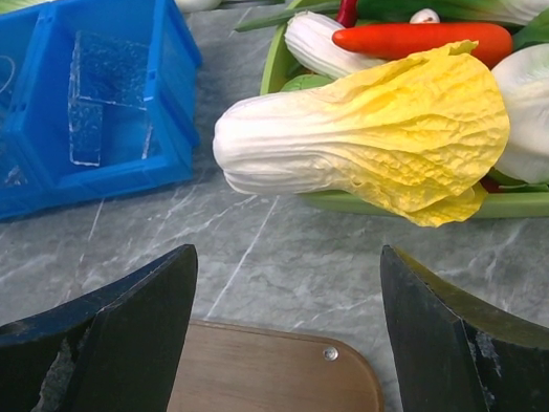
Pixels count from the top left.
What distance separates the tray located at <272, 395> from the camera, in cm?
about 32.7 cm

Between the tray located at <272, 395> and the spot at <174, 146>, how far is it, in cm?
about 24.9 cm

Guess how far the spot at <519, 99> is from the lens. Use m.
about 0.247 m

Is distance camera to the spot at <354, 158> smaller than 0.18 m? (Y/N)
N

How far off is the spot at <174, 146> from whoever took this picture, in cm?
about 41.8 cm

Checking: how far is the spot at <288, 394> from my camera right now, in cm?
about 32.4 cm

